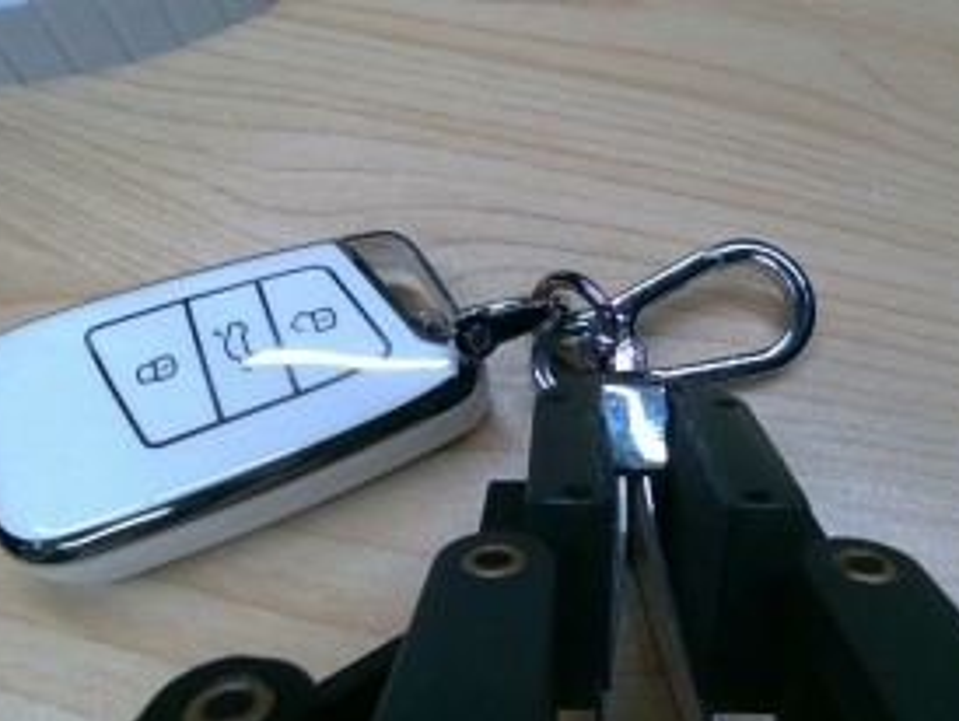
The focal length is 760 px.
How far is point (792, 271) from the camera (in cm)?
12.4
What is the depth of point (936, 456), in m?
0.117
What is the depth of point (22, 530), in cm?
9.3
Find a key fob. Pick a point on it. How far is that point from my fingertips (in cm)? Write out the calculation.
Where the fingertips would meet: pixel (632, 463), depth ≈ 11.2 cm
Key fob: pixel (211, 397), depth ≈ 10.0 cm
Forward = object depth - fingertip depth = 10.0 - 11.2 = -1.2 cm
Right of the fingertips ≈ -5.6 cm
Down from the fingertips ≈ -0.9 cm
Straight-line distance = √(forward² + right² + down²) = √((-1.2)² + (-5.6)² + (-0.9)²) = 5.8 cm
